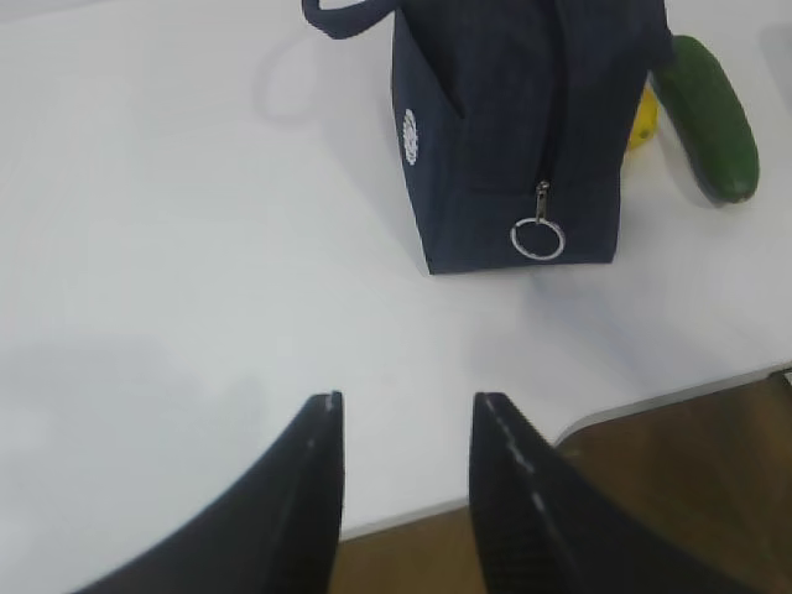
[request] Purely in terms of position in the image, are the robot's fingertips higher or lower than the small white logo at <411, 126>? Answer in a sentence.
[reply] The robot's fingertips are lower in the image.
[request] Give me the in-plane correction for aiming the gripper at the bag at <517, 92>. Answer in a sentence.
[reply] It needs 0.055 m to the right and 0.050 m up.
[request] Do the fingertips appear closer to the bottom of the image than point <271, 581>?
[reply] No.
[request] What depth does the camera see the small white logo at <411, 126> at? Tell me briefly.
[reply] 0.403 m.
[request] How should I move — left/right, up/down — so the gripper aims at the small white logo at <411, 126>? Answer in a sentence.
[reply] Adjust 0.006 m to the right and 0.021 m up.
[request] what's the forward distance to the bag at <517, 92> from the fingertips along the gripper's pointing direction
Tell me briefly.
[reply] The bag at <517, 92>: 0.207 m.
